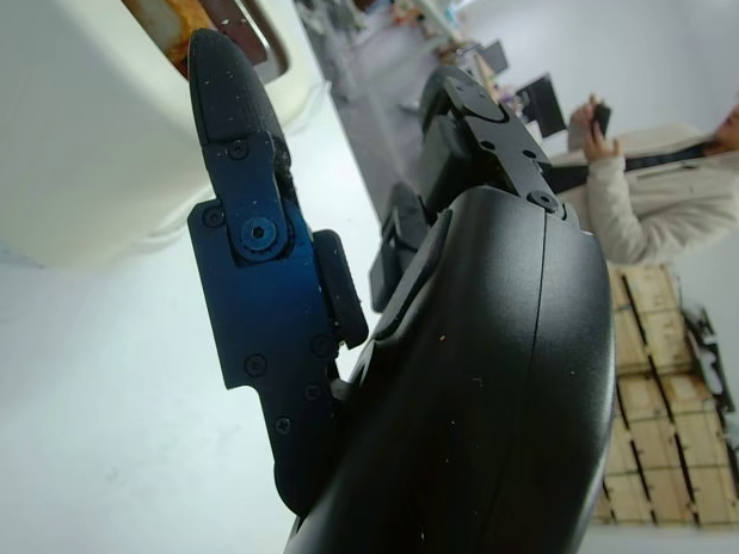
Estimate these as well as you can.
- measured depth of the spot at pixel (731, 328): 228.1 cm
- the spot at pixel (665, 488)–the spot at pixel (731, 328) distance: 111.6 cm
- the spot at pixel (104, 299) z distance from camera: 22.2 cm
- camera depth of the spot at pixel (724, 539): 224.1 cm
- dist the spot at pixel (316, 112) to the spot at pixel (42, 121): 40.9 cm
